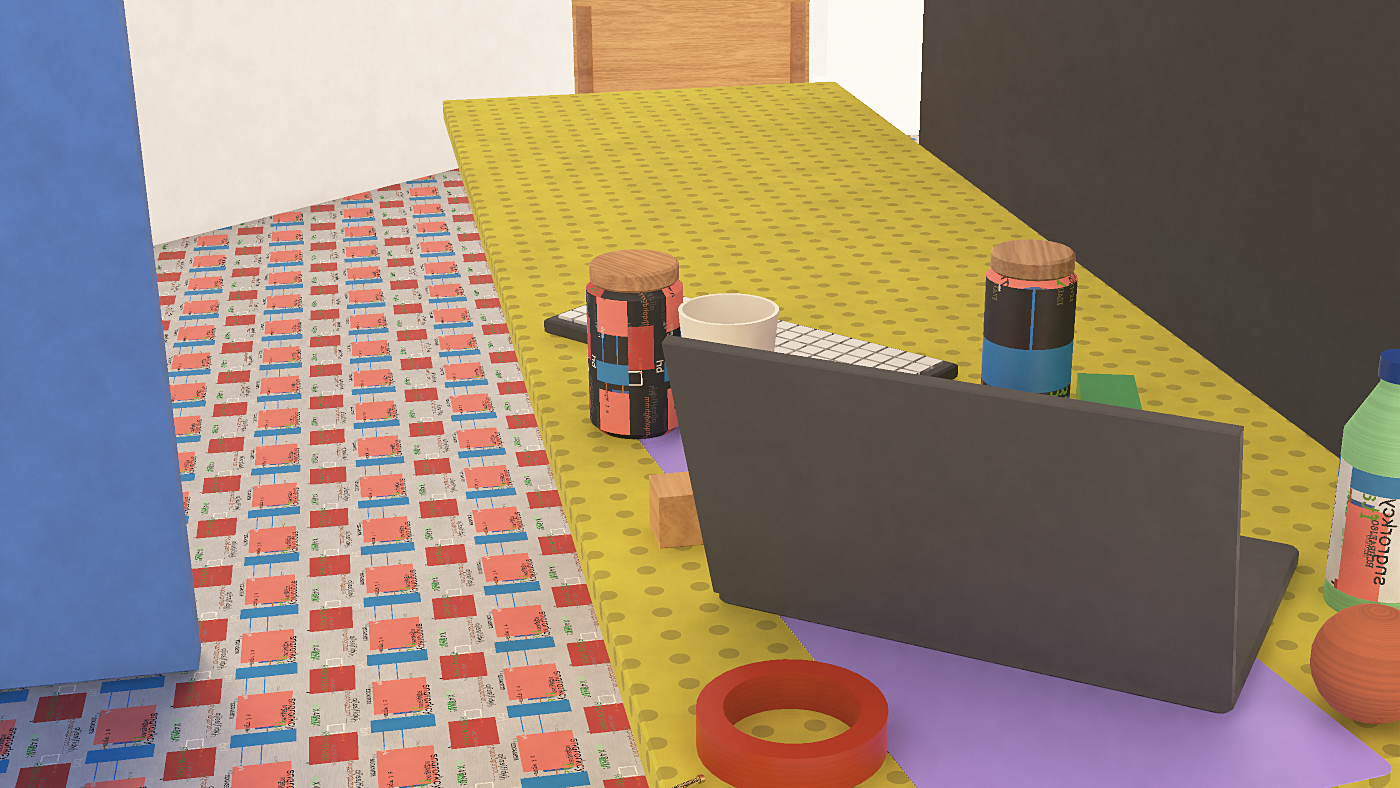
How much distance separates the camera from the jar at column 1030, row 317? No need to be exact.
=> 1.4 meters from the camera.
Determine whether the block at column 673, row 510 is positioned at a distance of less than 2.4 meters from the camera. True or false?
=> true
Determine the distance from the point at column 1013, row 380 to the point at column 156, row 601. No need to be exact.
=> approx 1.6 meters
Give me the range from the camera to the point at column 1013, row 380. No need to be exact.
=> Around 1.4 meters.
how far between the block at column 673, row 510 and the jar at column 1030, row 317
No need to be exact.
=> The distance is about 0.3 meters.
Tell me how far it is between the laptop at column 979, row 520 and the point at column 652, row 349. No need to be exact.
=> Looks like 0.4 meters.
